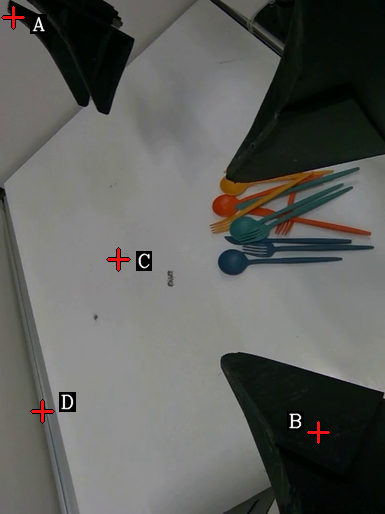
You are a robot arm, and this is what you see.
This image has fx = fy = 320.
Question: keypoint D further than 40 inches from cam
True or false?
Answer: False.

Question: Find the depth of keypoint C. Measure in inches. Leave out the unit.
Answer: 23.7

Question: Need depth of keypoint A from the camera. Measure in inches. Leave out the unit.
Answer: 24.3

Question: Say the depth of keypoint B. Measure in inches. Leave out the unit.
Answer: 3.3

